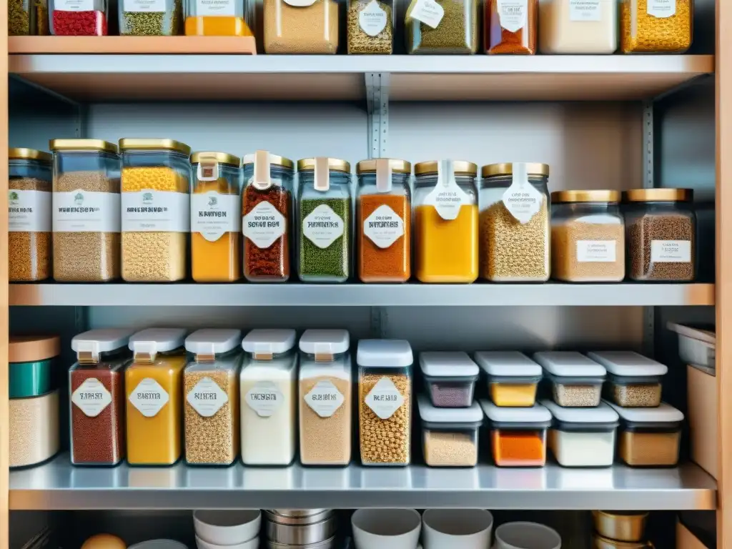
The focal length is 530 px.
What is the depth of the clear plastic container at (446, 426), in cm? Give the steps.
Endpoints: (426, 396), (426, 464)
True size ≈ 13.9 cm
Apparent size = 464 − 396 = 68 px
Depth = focal length × true size / apparent size = 530 × 13.9 / 68 = 108.3 cm
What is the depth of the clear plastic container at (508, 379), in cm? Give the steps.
Endpoints: (479, 367), (541, 367)
True size ≈ 13.0 cm
Apparent size = 541 − 479 = 62 px
Depth = focal length × true size / apparent size = 530 × 13.0 / 62 = 111.1 cm
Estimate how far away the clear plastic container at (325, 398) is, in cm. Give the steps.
Endpoints: (325, 329), (325, 466)
True size ≈ 27.0 cm
Apparent size = 466 − 329 = 137 px
Depth = focal length × true size / apparent size = 530 × 27.0 / 137 = 104.5 cm
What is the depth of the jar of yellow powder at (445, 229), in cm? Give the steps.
Endpoints: (446, 159), (446, 283)
True size ≈ 24.1 cm
Apparent size = 283 − 159 = 124 px
Depth = focal length × true size / apparent size = 530 × 24.1 / 124 = 103.0 cm
